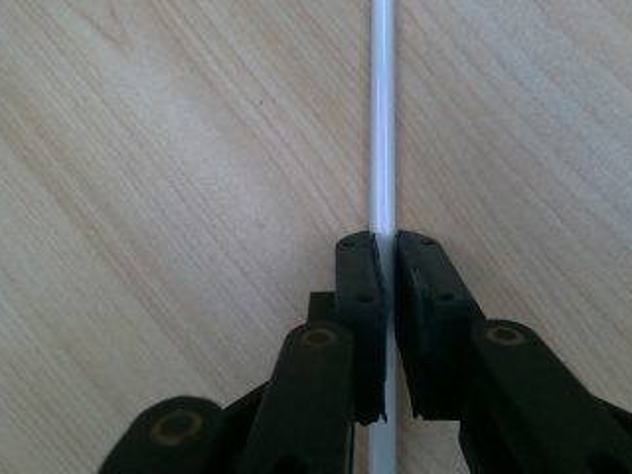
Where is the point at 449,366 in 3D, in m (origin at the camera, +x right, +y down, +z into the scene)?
(0.023, 0.023, 0.073)

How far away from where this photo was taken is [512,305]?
105mm

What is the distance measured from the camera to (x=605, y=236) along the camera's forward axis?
0.329ft

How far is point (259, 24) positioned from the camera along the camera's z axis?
0.109m

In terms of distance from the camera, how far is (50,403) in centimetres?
12.5

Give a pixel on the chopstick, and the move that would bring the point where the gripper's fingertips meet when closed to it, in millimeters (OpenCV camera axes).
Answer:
(382,119), offset (-1, -37, -7)

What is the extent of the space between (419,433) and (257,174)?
7.4 cm

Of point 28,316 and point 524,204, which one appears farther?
point 28,316

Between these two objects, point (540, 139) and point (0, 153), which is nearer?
point (540, 139)

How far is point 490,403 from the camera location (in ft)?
0.199

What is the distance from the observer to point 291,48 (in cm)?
10.8

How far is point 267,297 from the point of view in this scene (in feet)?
0.374

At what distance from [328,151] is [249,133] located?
0.021 m

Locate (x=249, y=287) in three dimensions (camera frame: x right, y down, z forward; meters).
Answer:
(-0.017, 0.013, 0.114)

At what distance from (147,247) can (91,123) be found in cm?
3.6

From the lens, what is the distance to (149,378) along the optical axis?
12.1 cm

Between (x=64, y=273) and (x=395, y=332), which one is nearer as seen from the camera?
(x=395, y=332)
